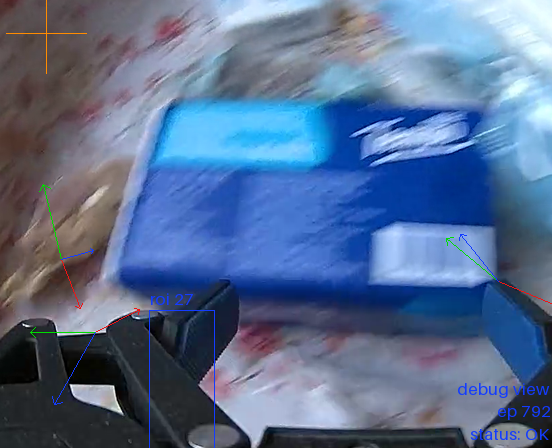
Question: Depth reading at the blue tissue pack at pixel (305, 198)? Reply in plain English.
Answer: Maybe 7.5 in.

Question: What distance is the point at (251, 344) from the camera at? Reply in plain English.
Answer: 9.0 in from the camera.

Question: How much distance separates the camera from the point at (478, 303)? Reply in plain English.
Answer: Roughly 6.4 in.

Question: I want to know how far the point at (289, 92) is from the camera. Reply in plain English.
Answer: 9.2 in or so.

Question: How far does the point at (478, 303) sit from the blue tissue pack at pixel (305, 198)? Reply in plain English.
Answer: It comes to 2.9 in.

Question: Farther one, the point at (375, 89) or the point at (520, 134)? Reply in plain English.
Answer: The point at (375, 89), it's more distant.

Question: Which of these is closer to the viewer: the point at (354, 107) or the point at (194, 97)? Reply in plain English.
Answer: the point at (354, 107)

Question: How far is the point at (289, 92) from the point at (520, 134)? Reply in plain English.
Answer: The distance is about 4.3 in.

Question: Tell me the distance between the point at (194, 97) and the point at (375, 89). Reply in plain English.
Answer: The distance is about 3.6 in.

